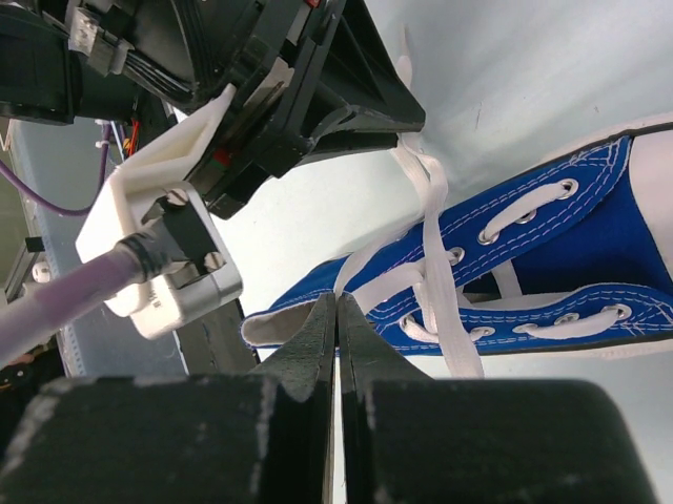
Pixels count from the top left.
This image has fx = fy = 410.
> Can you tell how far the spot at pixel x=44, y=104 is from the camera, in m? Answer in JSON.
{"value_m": 0.355}
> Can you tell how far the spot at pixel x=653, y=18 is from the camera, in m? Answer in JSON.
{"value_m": 0.167}
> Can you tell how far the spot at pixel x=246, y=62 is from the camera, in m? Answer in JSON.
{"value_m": 0.126}
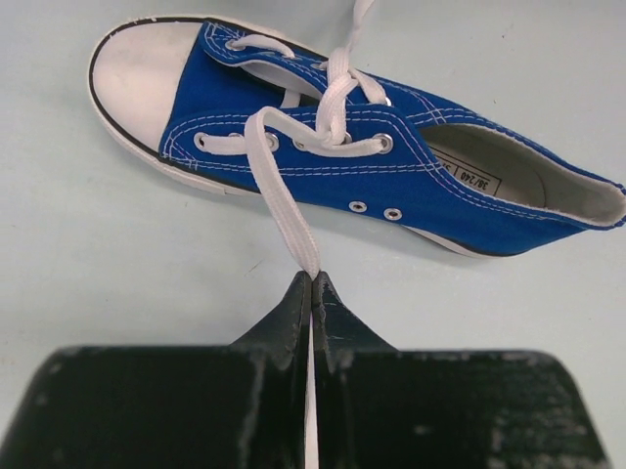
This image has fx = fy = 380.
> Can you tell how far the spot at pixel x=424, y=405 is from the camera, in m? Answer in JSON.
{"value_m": 0.032}
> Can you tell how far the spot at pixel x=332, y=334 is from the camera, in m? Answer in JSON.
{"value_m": 0.088}
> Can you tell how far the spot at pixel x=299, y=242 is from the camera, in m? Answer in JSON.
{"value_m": 0.144}
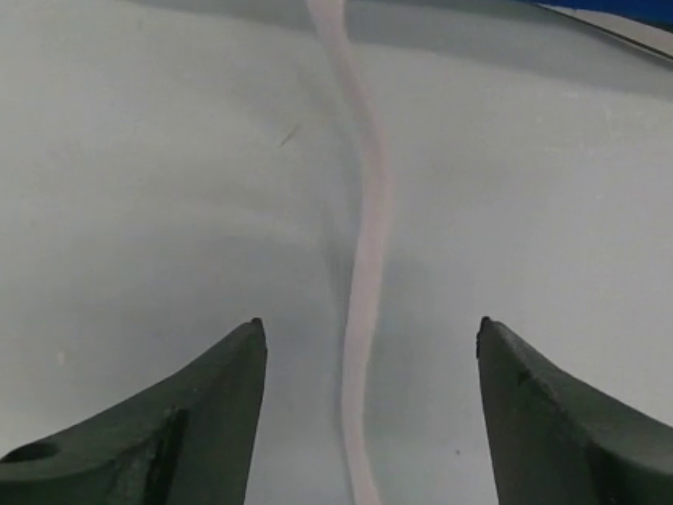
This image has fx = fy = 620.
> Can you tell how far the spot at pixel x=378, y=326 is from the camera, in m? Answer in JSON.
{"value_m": 0.196}
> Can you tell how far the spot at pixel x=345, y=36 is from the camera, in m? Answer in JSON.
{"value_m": 0.177}
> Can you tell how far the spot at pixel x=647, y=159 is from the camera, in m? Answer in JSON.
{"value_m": 0.170}
